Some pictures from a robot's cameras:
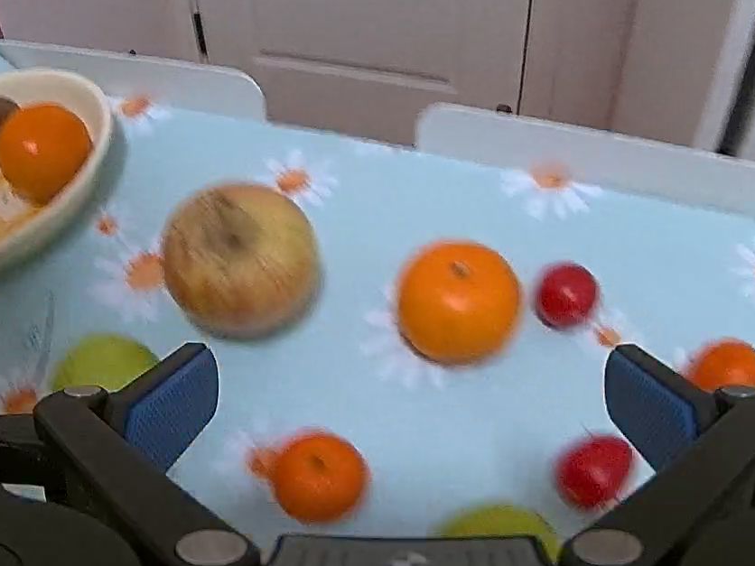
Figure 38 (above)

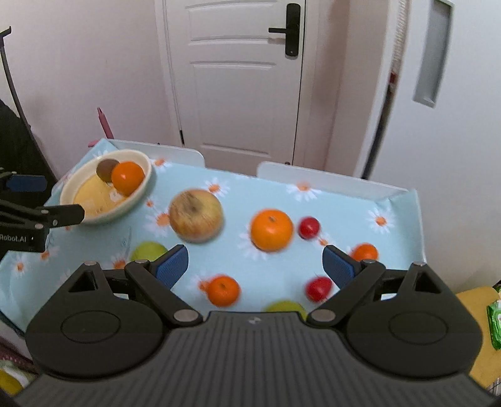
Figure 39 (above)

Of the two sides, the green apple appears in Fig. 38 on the left.
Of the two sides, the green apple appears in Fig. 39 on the left.
